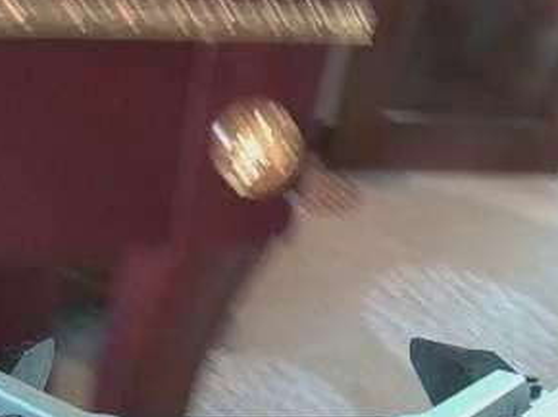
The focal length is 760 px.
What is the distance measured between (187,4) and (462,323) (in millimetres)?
1361

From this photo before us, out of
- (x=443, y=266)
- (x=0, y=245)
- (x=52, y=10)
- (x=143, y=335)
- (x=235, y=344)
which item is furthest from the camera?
(x=443, y=266)

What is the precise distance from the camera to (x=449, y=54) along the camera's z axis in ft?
6.692

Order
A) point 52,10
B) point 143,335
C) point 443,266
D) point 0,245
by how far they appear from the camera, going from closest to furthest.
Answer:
point 52,10 < point 0,245 < point 143,335 < point 443,266

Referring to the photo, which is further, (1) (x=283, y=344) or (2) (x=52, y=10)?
(1) (x=283, y=344)

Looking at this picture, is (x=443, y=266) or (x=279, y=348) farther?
(x=443, y=266)

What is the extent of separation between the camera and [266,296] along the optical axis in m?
1.501

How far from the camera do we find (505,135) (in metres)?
2.216

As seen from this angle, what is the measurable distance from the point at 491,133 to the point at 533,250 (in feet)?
1.416

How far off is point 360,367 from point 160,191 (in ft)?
3.566

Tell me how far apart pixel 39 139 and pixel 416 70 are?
1.828 m

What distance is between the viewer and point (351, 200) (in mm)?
1952

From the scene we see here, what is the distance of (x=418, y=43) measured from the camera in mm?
1994

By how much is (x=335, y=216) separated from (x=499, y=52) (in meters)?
0.671

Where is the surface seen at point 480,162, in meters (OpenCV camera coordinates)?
(0.572, -0.135, 2.232)

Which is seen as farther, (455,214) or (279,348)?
(455,214)

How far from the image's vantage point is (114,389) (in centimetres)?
46.4

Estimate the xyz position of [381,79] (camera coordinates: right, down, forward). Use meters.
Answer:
(0.268, -0.342, 2.015)

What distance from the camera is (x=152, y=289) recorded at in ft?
1.301

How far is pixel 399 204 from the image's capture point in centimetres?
197.9

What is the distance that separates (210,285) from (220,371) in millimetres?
897

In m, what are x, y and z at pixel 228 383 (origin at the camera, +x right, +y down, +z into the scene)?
(-0.087, 0.292, 1.267)

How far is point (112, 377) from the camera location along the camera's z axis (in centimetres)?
46.3
